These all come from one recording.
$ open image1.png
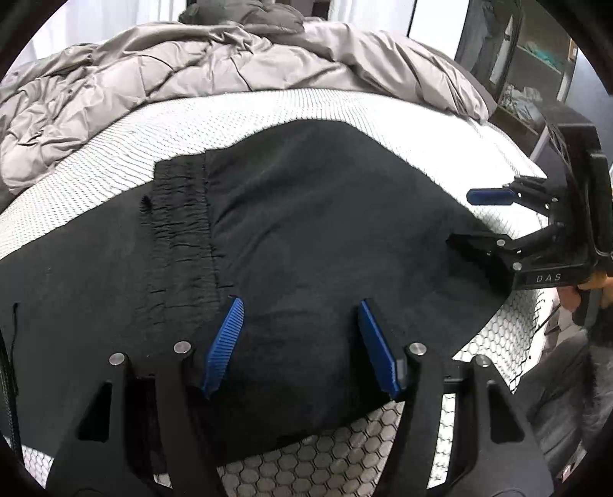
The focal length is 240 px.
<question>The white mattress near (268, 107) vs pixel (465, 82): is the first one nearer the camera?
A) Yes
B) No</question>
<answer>A) Yes</answer>
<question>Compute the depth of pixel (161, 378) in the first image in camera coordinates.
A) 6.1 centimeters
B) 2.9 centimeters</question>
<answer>A) 6.1 centimeters</answer>
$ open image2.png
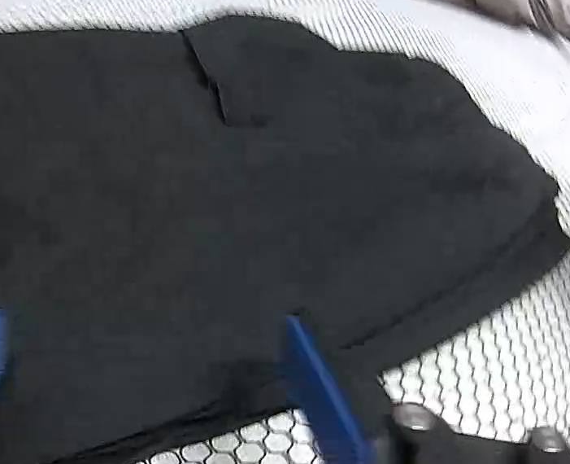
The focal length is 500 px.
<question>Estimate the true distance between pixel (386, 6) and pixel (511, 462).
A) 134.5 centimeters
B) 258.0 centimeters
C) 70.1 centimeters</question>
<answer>C) 70.1 centimeters</answer>
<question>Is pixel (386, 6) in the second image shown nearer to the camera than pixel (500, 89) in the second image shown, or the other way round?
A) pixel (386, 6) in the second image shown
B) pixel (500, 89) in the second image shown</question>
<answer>B) pixel (500, 89) in the second image shown</answer>
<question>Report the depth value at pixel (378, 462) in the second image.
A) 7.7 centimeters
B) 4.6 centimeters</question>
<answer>A) 7.7 centimeters</answer>
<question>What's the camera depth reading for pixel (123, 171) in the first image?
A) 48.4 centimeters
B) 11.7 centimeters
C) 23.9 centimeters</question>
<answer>C) 23.9 centimeters</answer>
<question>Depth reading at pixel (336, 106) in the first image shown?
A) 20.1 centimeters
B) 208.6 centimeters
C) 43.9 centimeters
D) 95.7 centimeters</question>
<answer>C) 43.9 centimeters</answer>
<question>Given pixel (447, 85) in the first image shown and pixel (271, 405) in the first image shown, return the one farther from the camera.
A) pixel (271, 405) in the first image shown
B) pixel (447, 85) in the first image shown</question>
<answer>B) pixel (447, 85) in the first image shown</answer>
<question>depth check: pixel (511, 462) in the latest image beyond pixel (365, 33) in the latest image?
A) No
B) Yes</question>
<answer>A) No</answer>
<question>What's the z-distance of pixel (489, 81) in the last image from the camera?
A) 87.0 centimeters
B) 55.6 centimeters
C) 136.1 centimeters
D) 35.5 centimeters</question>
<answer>B) 55.6 centimeters</answer>
